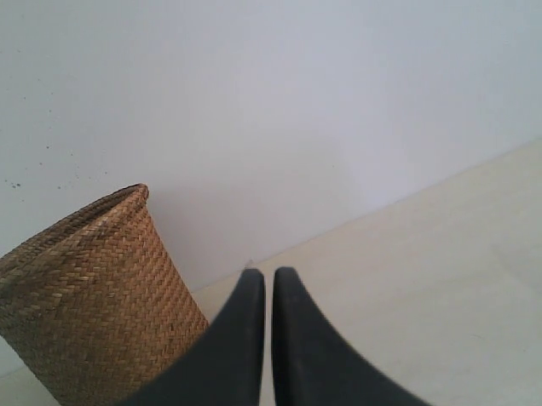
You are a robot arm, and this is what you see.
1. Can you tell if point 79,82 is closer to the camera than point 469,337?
no
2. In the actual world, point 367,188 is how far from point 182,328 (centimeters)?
35.0
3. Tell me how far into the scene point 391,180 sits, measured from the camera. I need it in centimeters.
66.8
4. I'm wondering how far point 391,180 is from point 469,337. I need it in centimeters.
32.9
